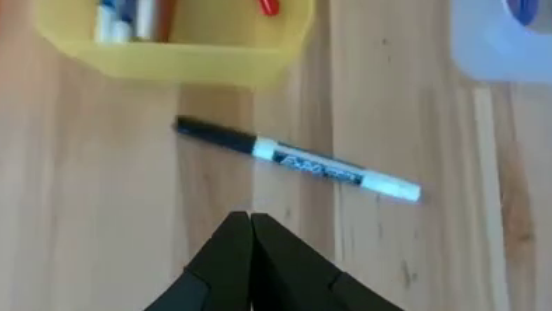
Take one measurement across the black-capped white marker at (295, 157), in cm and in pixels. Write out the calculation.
Physical span ≈ 13.8 cm
Edge pixels: (176, 121), (421, 196)
Apparent span = √((421 - 176)² + (196 - 121)²) = 256 px
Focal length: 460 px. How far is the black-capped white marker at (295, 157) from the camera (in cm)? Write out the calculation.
Depth = focal length · physical span / apparent span = 460 · 13.8 / 256 = 24.8 cm
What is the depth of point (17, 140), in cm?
26.5
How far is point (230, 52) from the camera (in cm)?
19.6
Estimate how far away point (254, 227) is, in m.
0.096
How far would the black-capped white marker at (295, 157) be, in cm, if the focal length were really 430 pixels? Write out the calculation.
Depth = focal length · physical span / apparent span = 430 · 13.8 / 256 = 23.2 cm
